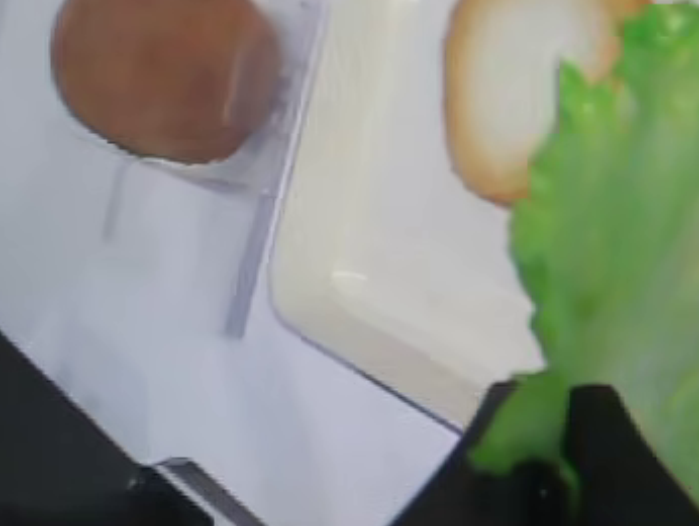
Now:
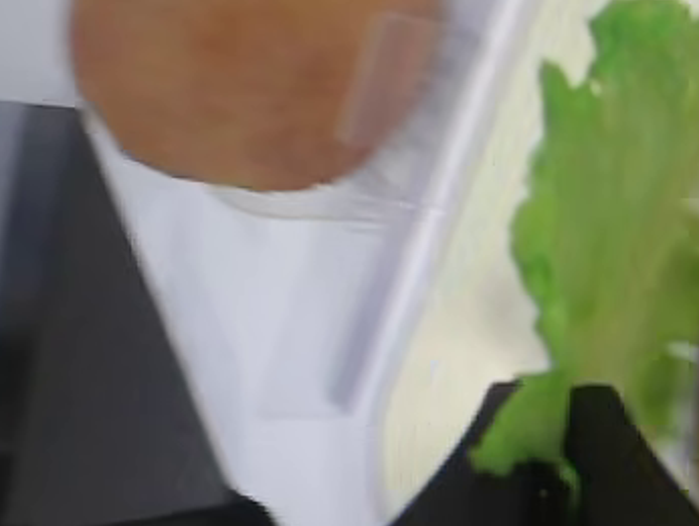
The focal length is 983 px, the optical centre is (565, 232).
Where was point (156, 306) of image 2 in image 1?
[50, 384]
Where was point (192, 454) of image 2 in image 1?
[96, 469]
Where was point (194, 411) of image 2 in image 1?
[96, 436]
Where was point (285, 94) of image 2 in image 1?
[187, 94]
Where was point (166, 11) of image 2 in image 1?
[116, 39]
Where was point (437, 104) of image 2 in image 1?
[280, 106]
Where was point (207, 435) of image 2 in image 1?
[110, 445]
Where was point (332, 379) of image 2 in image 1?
[220, 321]
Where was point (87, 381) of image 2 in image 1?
out of view
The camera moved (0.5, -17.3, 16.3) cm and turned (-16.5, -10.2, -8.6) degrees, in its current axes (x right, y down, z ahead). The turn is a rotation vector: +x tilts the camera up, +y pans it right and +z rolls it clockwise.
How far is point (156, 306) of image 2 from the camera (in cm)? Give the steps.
Match in image 1: (50, 384)
Lens distortion: small
Corrected for the turn = (50, 384) rotated by (16.5, 10.2, 8.6) degrees = (258, 37)
Parallax in y = 37 − 306 = -269 px
Pixels from centre = 37 − 232 = -195 px
Depth = (focal length × move down − pixels from centre × move ahead) / parallax = (983 × (-17.3) − (-195) × 16.3) / (-269) = (-17005.9 − (-3178.5)) / (-269) = -13827.4 / (-269) = 51.4 cm
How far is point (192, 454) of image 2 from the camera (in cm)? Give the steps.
Match in image 1: (96, 469)
Lens distortion: small
Corrected for the turn = (96, 469) rotated by (16.5, 10.2, 8.6) degrees = (295, 122)
Parallax in y = 122 − 454 = -332 px
Pixels from centre = 122 − 232 = -110 px
Depth = (focal length × move down − pixels from centre × move ahead) / parallax = (983 × (-17.3) − (-110) × 16.3) / (-332) = (-17005.9 − (-1793)) / (-332) = -15212.9 / (-332) = 45.8 cm
